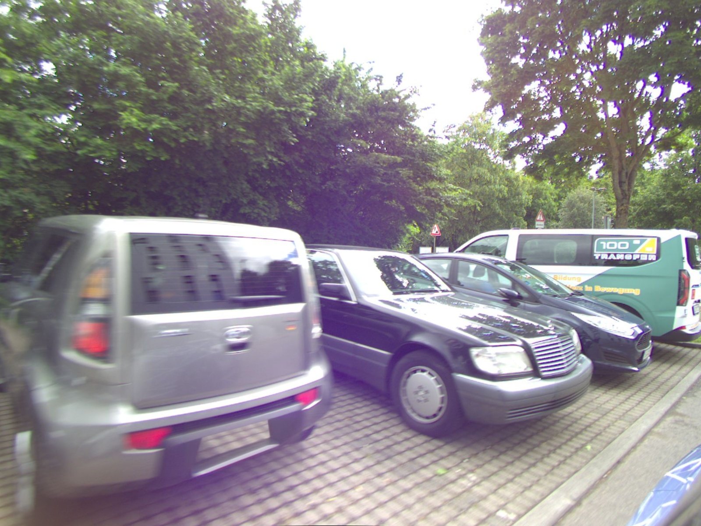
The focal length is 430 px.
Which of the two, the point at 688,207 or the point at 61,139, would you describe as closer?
the point at 61,139

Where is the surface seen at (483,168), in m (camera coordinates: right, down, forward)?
(12.93, -8.92, 43.08)

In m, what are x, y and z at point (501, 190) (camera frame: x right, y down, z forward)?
(14.61, -6.79, 42.90)

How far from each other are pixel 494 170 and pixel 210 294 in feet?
148

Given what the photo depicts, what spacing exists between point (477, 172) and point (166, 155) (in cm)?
3790

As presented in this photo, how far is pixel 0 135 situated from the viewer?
7382 mm

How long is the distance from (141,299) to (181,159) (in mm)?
7318

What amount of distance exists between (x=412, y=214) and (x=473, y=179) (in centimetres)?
3227

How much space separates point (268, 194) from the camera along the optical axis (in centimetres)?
1165

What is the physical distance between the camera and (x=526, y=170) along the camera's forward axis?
14.2 metres

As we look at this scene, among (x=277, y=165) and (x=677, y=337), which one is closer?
(x=677, y=337)

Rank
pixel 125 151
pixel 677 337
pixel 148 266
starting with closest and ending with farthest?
pixel 148 266
pixel 677 337
pixel 125 151

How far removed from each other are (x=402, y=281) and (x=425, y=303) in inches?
51.8

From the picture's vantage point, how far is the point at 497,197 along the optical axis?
4341cm

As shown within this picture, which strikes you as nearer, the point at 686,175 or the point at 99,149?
the point at 99,149

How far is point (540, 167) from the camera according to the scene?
566 inches

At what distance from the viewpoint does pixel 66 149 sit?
9.17 meters

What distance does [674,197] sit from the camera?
90.6 feet

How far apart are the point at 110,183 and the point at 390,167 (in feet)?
25.8

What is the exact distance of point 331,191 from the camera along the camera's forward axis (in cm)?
1264

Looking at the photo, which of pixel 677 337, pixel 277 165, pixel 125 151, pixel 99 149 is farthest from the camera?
pixel 277 165

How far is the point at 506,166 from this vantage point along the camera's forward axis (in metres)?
44.9

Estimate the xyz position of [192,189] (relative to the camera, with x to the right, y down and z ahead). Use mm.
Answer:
(-3804, -1697, 10263)
